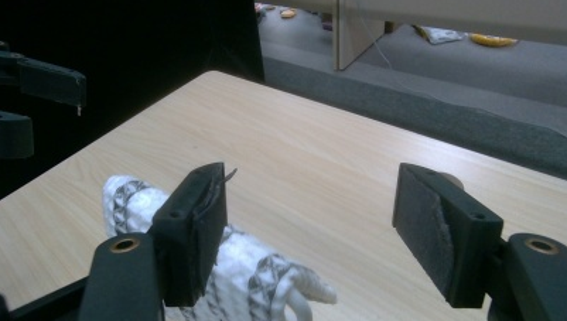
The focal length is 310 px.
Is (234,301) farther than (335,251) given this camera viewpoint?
No

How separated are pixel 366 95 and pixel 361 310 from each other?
1.488m

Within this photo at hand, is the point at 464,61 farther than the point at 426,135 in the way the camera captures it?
Yes

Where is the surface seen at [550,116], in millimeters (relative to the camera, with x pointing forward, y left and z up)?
(1328, -1159, 190)

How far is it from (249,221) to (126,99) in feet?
3.351

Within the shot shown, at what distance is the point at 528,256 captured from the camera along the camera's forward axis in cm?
6.0

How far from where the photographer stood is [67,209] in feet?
1.469

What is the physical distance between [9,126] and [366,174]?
37.6cm

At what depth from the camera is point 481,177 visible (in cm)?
39.9

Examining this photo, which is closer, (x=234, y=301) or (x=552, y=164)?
(x=234, y=301)

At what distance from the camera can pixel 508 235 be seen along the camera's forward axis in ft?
1.111

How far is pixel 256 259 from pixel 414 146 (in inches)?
14.98

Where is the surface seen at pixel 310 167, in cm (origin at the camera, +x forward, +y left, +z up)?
(45.0, -3.9, -1.1)

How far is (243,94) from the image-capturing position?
0.614 metres

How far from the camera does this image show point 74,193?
0.471 metres

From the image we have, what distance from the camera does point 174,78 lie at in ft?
4.483

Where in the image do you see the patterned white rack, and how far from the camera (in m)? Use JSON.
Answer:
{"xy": [252, 275], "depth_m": 0.137}

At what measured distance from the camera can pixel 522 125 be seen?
131.2 centimetres
